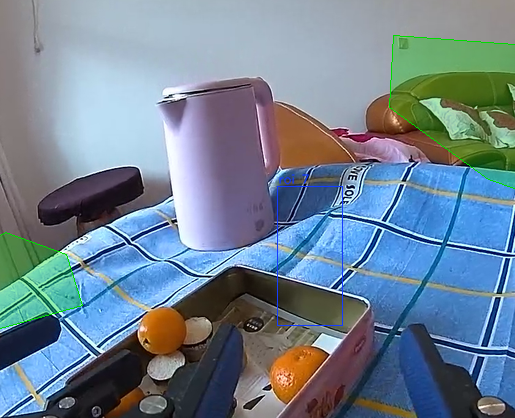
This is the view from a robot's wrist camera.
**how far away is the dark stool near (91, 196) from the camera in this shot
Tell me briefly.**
Roughly 1.73 m from the viewpoint.

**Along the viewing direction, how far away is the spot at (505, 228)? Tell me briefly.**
Estimated at 0.36 m.

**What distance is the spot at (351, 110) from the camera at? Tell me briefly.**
About 2.53 m from the camera.

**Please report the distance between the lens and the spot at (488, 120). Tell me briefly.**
2.11 m from the camera.

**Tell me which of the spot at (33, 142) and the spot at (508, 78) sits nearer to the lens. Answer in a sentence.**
It looks like the spot at (33, 142) is nearer.

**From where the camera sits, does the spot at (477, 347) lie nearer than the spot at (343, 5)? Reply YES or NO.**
YES

